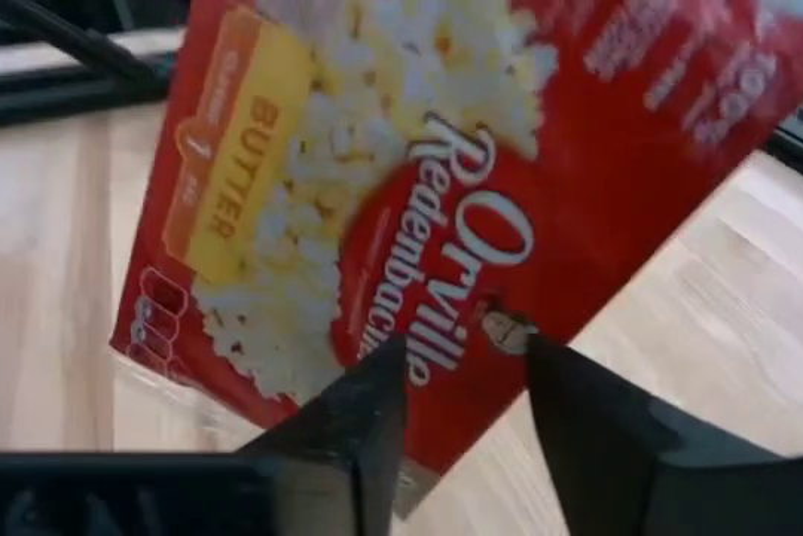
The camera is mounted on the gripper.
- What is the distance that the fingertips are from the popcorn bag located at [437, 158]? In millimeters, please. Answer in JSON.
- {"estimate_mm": 43}
